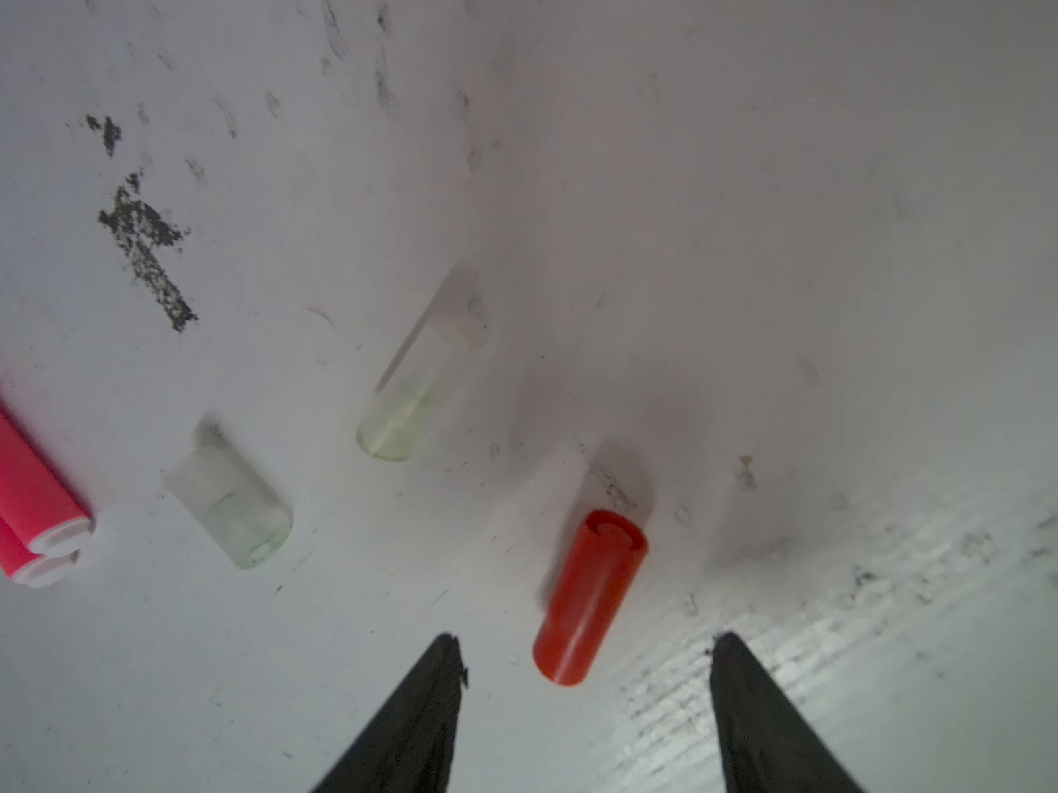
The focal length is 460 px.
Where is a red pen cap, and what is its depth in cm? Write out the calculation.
Pixel: (610, 545)
Edges: (546, 676), (624, 518)
Apparent size = sqrt((624 - 546)**2 + (676 - 518)**2) = 176 px
Physical size ~ 4.3 cm
Distance from the camera = focal length * physical size / apparent size = 460 * 4.3 / 176 = 11.2 cm
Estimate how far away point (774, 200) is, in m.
0.098
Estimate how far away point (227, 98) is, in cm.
12.9
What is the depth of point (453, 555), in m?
0.130
